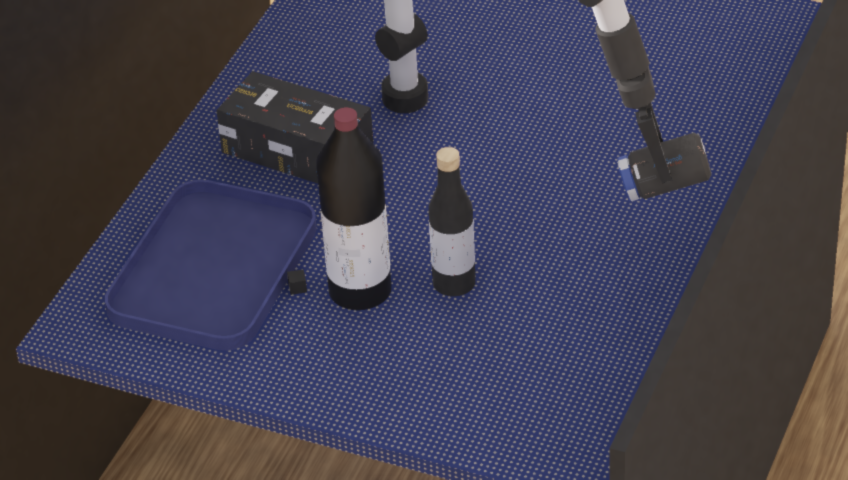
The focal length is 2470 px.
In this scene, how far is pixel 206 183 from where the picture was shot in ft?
11.758

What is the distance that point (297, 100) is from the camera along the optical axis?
11.868 ft

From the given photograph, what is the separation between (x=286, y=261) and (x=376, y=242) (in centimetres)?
19.6

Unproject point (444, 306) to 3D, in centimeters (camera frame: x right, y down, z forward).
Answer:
(2.8, 9.1, 340.0)

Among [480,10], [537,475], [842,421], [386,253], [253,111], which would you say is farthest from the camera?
[842,421]

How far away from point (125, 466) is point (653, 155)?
1.285m

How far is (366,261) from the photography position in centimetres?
334.4

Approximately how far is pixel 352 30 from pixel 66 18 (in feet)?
1.553

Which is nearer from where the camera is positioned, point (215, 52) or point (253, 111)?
point (253, 111)

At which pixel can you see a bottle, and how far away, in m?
(353, 216), 3.286 m

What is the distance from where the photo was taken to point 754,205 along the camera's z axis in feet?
11.262

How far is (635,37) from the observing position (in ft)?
10.514

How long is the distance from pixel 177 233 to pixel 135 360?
25.5cm

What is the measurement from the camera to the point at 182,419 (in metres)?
4.222

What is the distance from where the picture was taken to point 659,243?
11.403ft

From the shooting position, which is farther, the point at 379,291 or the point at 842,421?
the point at 842,421

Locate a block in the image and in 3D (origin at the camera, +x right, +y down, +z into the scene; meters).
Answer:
(297, 282), at (-0.175, 0.059, 3.417)

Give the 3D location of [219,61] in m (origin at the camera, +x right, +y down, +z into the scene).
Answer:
(-0.347, -0.303, 4.201)

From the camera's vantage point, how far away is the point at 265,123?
3.581 metres
